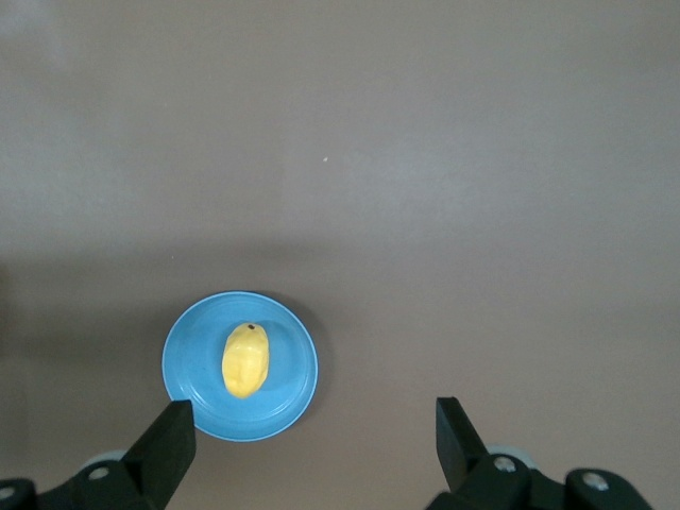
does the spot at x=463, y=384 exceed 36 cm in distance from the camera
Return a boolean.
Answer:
true
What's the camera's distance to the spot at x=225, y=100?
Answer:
50.8 cm
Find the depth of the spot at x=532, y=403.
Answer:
54.6 cm
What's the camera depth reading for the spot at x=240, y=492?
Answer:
56.5 cm
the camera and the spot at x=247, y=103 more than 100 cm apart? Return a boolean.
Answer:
false
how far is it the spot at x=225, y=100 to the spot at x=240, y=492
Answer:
52.4 cm
